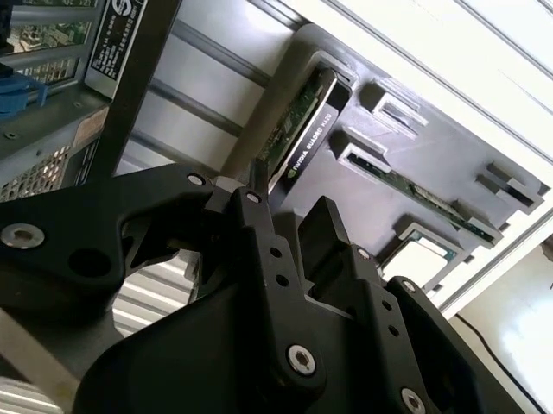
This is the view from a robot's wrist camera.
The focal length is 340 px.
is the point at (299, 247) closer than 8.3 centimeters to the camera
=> No
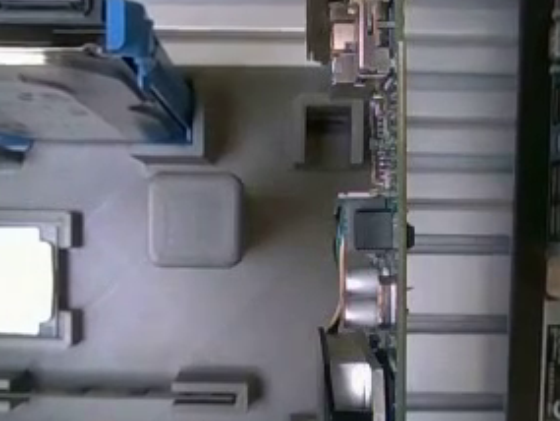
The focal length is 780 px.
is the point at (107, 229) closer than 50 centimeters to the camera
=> Yes
